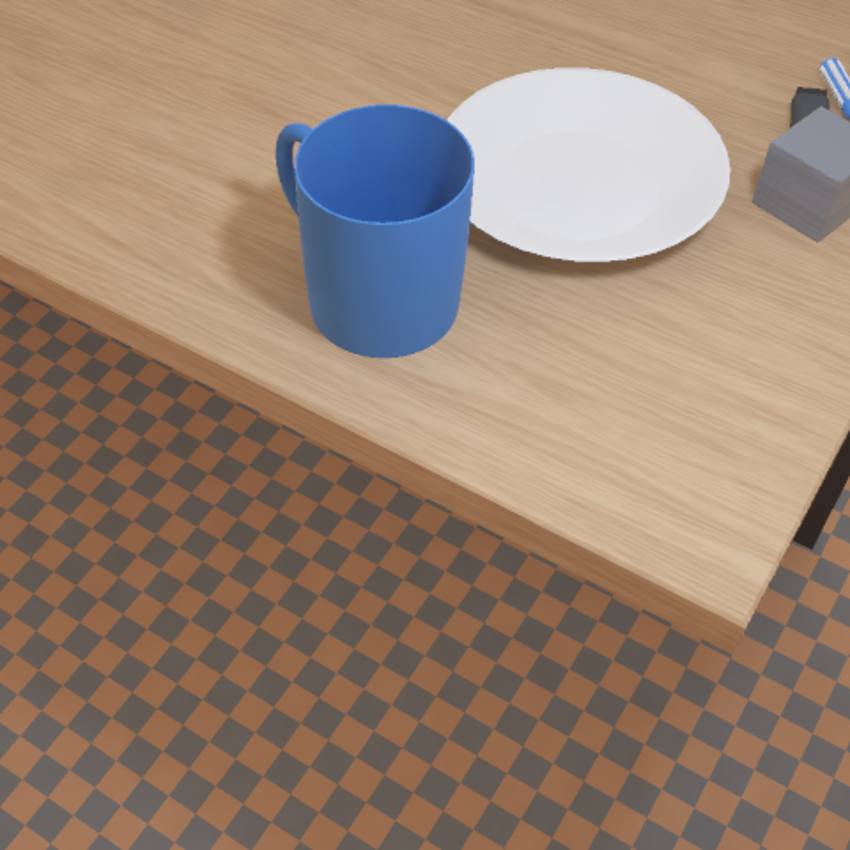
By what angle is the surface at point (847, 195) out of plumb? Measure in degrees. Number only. 0
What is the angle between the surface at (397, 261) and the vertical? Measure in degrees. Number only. 1
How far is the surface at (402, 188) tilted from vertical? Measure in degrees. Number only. 2
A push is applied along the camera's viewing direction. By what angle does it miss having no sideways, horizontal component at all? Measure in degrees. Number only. 38
